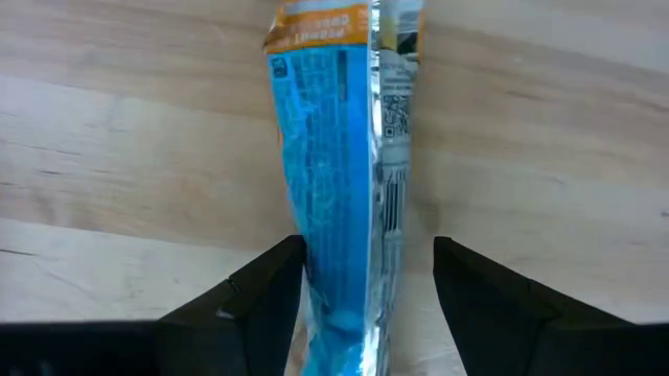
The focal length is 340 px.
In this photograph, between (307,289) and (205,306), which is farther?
(307,289)

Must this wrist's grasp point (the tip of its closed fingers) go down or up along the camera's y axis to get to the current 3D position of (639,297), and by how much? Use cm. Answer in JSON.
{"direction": "down", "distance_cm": 2.1}

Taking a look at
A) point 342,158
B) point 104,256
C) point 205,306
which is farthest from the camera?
point 104,256

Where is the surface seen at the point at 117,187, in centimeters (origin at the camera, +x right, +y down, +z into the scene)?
(-6.7, -0.1, 10.2)

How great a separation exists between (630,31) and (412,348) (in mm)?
123

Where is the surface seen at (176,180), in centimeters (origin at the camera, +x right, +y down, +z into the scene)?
(-4.9, -0.3, 10.2)

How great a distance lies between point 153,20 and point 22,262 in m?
0.090

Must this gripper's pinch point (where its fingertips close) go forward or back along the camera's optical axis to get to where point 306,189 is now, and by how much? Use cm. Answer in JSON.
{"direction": "back", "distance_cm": 2.1}

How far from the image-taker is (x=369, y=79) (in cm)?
7.8

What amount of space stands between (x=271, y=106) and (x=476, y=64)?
0.059 metres

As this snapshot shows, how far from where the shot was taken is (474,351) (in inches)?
3.12

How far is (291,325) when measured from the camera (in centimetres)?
8.9

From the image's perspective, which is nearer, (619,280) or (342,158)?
(342,158)

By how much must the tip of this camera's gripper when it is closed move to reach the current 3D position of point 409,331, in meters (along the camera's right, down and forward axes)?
(0.017, 0.034, 0.017)

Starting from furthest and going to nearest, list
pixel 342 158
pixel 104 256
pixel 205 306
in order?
pixel 104 256 → pixel 342 158 → pixel 205 306

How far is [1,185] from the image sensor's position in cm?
10.0

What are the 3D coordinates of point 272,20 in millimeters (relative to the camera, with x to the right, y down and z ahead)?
(-17, -45, 89)

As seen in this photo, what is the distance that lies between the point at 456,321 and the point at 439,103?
6.0 cm

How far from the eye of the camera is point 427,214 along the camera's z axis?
11.1 cm

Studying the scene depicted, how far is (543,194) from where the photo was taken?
4.33 inches

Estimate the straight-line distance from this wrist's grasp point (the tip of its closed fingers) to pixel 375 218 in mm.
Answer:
25

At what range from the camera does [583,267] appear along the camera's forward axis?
0.121m

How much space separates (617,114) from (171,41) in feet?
0.431

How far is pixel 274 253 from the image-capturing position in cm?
8.9

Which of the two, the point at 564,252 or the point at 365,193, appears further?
the point at 564,252

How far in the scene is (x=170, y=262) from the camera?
11.2 cm

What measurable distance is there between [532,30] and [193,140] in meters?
0.101
